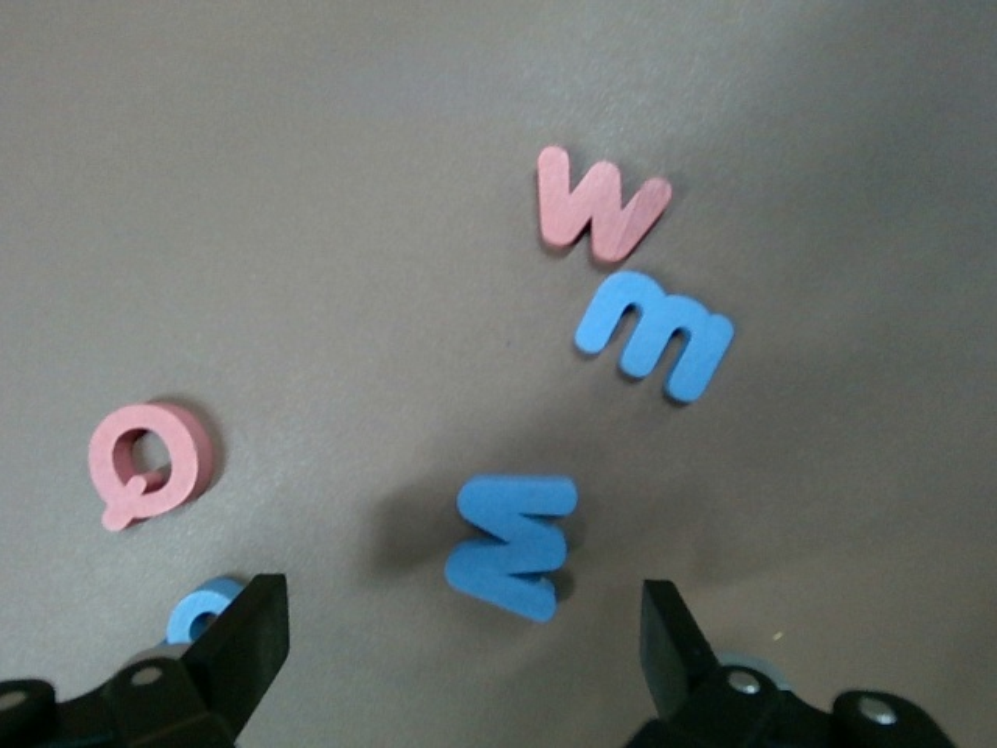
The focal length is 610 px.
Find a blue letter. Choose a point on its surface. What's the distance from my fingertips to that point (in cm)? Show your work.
Where the fingertips would meet: pixel (465, 609), depth: about 16.4 cm
Blue letter: pixel (665, 315), depth: about 15.3 cm
Forward = object depth - fingertip depth = 15.3 - 16.4 = -1.1 cm
Right of the fingertips: about 5.1 cm
Down from the fingertips: about -7.9 cm
Straight-line distance = sqrt(forward^2 + right^2 + down^2) = sqrt((-1.1)^2 + 5.1^2 + (-7.9)^2) = 9.5 cm
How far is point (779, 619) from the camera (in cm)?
16.4
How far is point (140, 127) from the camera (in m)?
0.169
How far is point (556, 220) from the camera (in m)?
0.155
